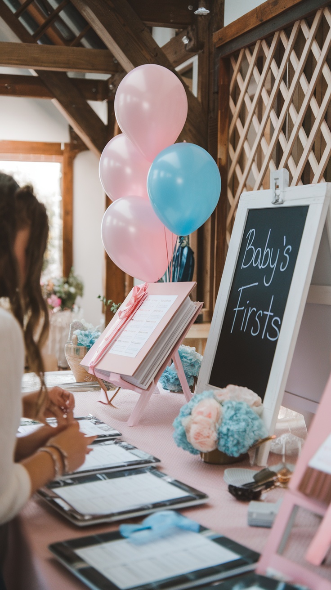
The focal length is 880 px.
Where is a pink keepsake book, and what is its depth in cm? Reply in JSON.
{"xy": [142, 332], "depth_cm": 237.3}
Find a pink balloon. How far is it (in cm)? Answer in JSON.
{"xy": [151, 109], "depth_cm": 264.2}
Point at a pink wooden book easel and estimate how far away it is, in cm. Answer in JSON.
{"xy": [156, 378], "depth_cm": 233.1}
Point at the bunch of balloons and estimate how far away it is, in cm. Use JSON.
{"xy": [152, 175], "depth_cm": 248.8}
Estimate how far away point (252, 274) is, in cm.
226.5
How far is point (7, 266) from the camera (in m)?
1.804
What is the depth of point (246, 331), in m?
2.221
